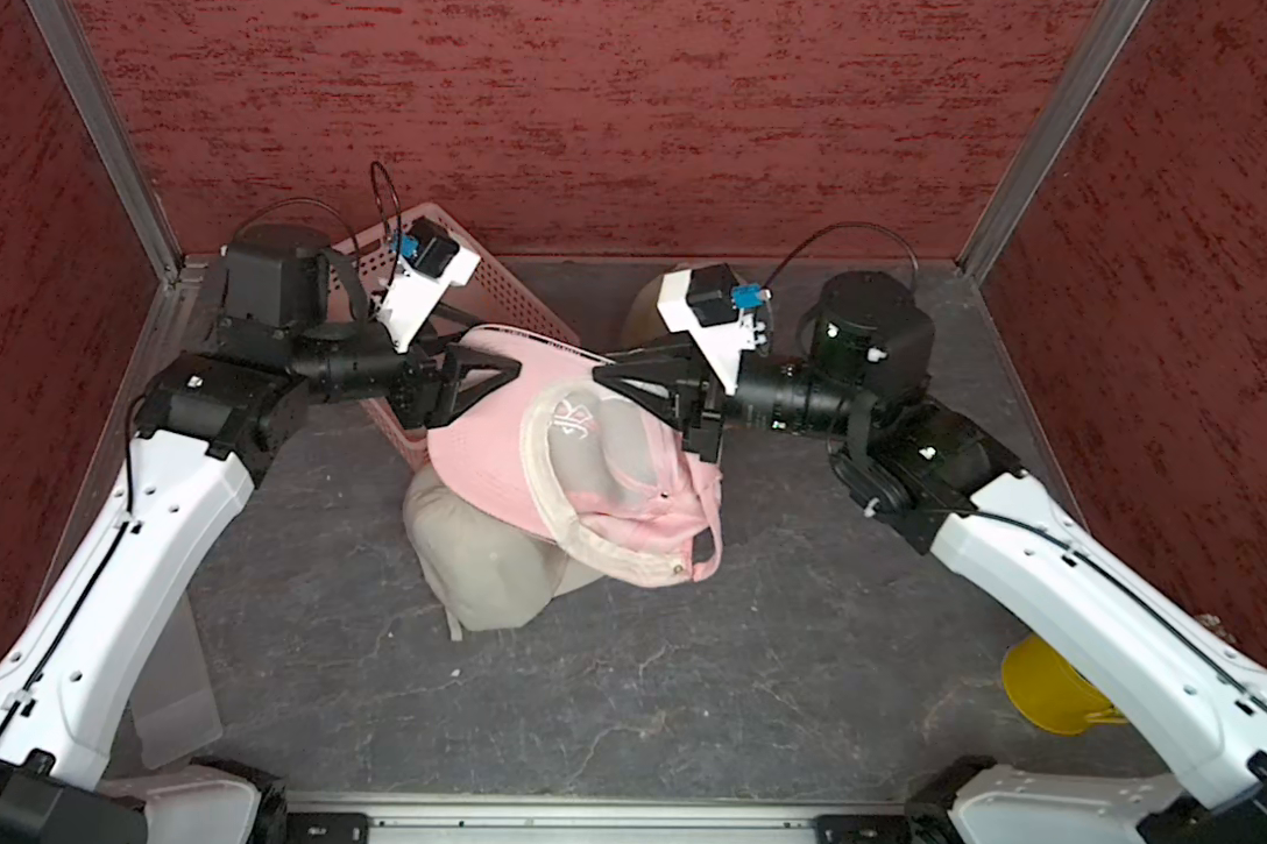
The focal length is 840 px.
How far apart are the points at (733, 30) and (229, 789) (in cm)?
90.5
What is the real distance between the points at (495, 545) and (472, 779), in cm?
21.7
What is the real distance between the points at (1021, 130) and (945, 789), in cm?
81.8
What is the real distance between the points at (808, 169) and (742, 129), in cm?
12.9
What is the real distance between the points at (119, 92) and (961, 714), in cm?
118.4
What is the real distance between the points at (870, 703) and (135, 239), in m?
1.096
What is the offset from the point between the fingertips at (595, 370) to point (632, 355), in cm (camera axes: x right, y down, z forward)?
2.7, -1.2, -1.9
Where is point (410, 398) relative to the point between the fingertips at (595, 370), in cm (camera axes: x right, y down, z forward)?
-13.8, 1.9, -3.4
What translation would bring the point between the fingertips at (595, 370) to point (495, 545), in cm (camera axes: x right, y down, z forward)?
-8.6, 18.2, 19.5
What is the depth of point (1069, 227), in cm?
106.6
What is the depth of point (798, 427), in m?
0.594
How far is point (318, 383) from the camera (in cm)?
59.2
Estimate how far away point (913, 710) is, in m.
0.845
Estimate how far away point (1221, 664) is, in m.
0.433
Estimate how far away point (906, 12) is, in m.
0.973
